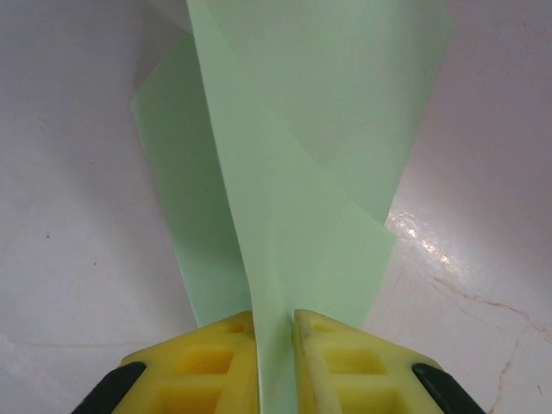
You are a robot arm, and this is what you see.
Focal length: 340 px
- estimated depth of the spot at (152, 211): 10.9 centimetres
- estimated depth of the spot at (428, 187): 12.6 centimetres
- estimated depth of the spot at (448, 353): 11.0 centimetres
